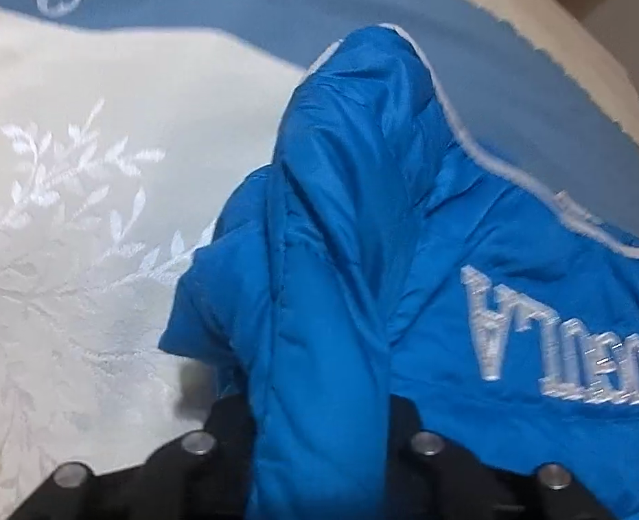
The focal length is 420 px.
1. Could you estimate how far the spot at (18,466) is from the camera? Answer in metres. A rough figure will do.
Looks like 0.12 m.
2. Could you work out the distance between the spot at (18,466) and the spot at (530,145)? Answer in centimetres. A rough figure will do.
About 43 cm apart.
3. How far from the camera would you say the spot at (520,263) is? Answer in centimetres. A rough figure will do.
The depth is 22 cm.
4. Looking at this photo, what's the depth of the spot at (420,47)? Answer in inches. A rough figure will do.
Somewhere near 13 in.
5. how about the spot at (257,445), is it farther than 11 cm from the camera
no
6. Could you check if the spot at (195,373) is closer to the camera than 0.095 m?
no
